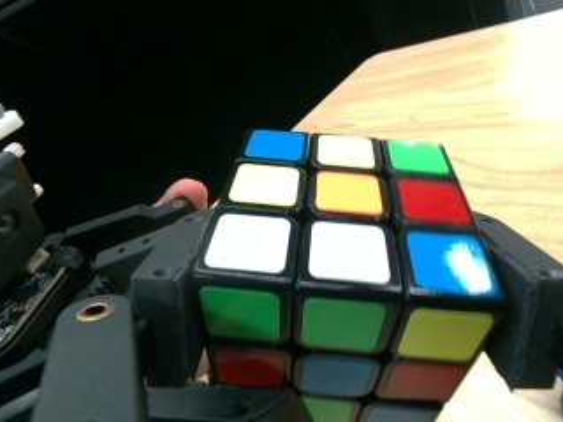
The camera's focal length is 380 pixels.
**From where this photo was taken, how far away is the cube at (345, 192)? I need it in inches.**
3.3 inches.

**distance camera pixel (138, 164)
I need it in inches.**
39.4 inches.

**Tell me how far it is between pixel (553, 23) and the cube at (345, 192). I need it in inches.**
17.1 inches.

